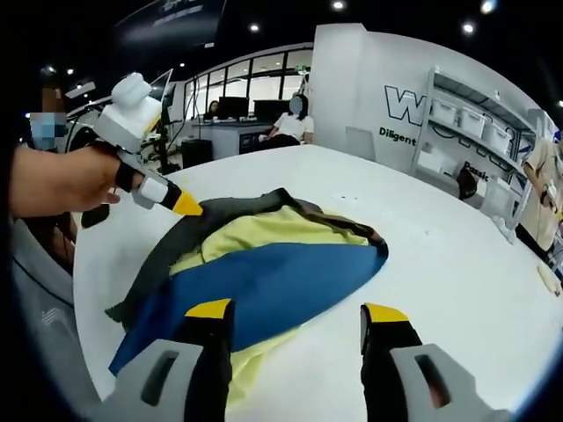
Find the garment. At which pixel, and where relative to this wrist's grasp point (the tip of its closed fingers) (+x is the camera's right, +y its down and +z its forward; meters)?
(272, 272), offset (-0.034, 0.002, 0.070)

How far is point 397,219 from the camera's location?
1.274 feet

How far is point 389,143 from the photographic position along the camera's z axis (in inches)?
82.43

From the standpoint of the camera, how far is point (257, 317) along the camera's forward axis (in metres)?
0.156

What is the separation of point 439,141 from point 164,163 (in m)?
2.717

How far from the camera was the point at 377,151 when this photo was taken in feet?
7.310

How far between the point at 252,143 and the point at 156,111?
211.7 cm

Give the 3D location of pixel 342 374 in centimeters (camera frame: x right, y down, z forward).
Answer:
(4.6, 14.4, 12.4)

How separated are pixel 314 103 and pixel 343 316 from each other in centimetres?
270.9

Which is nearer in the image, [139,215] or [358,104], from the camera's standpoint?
[139,215]

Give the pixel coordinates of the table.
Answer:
(457, 264)

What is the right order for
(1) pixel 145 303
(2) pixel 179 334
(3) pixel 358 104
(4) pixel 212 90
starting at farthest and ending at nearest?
1. (4) pixel 212 90
2. (3) pixel 358 104
3. (1) pixel 145 303
4. (2) pixel 179 334

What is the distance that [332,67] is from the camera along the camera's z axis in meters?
1.869

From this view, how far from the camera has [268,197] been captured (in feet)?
1.157

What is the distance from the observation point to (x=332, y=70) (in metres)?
1.898

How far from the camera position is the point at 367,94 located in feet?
6.332

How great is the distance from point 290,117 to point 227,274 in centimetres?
222.8

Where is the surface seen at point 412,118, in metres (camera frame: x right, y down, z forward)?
(1.532, -1.317, 1.760)

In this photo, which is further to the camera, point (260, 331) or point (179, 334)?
point (260, 331)
